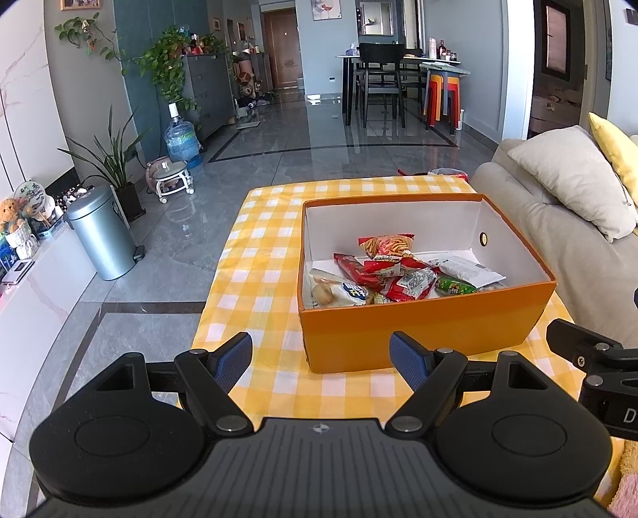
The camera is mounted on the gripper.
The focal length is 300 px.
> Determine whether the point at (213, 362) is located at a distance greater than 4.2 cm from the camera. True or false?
true
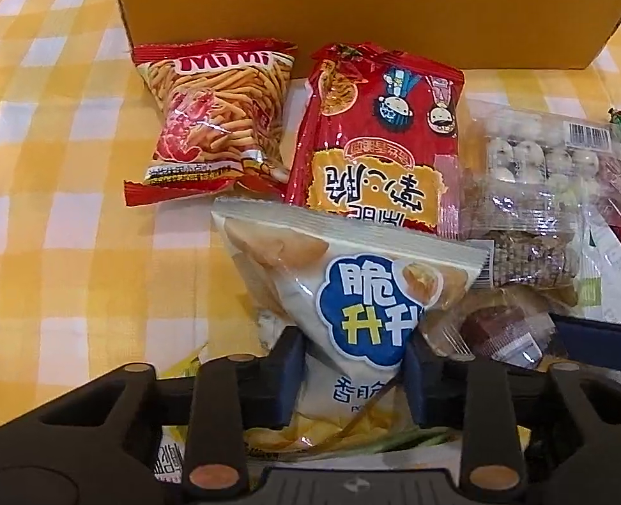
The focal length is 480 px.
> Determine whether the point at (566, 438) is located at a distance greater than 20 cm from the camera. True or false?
false
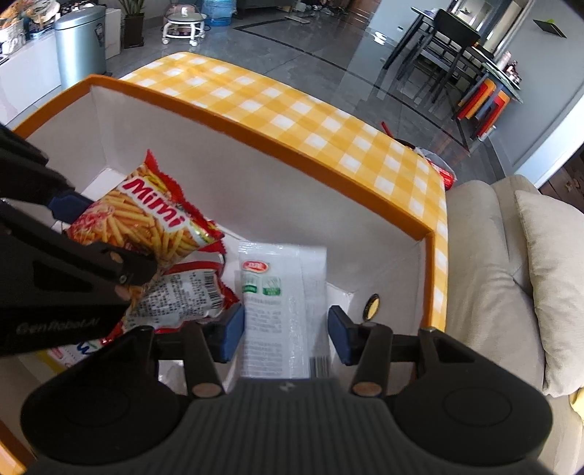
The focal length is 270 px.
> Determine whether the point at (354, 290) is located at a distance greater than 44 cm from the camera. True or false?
false
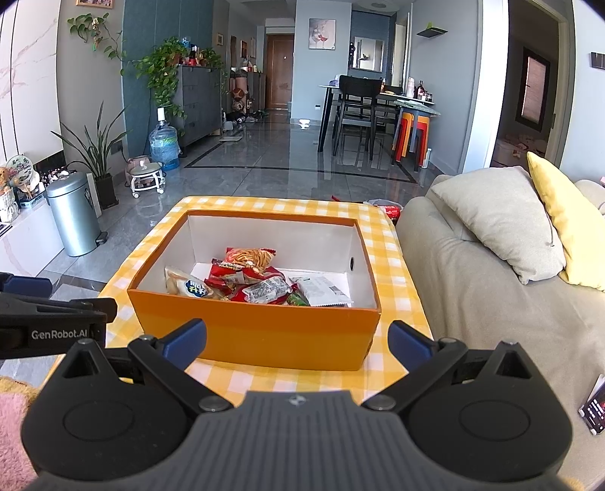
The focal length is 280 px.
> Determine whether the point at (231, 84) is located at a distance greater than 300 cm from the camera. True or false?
true
